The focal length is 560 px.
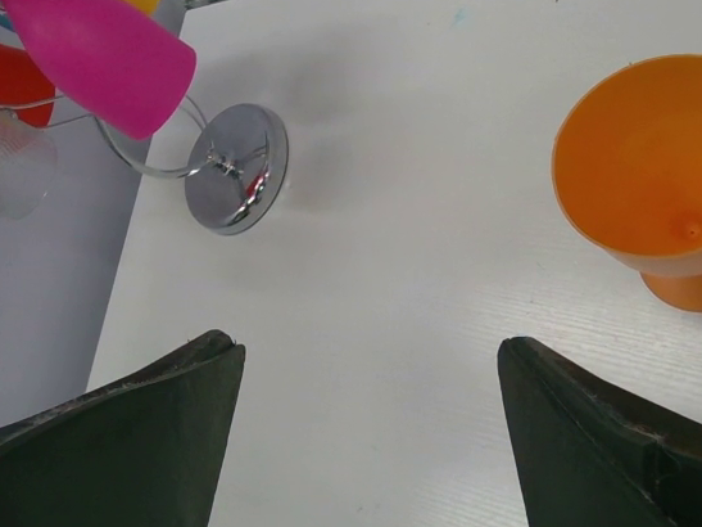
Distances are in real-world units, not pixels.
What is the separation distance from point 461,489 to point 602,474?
342 millimetres

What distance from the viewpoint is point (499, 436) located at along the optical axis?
0.387 m

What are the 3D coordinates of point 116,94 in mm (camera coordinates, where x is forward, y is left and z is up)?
(383, 158, 114)

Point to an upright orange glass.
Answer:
(674,163)

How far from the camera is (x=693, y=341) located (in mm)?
326

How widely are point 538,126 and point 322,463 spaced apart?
329mm

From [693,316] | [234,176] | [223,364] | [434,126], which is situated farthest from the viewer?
[234,176]

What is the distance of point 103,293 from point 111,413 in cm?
77.6

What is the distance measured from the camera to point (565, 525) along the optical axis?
9.8cm

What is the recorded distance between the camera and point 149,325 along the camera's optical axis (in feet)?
2.204

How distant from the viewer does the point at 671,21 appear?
37.5cm

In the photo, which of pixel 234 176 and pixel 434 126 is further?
pixel 234 176

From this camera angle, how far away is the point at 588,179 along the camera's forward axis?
0.244 m

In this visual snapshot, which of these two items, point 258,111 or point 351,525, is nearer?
point 351,525

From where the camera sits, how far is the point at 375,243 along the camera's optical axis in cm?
49.3

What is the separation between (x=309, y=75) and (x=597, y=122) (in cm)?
41.0

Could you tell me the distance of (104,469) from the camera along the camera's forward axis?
0.257 feet

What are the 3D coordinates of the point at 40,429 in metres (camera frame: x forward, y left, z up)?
(0.080, 0.044, -0.024)
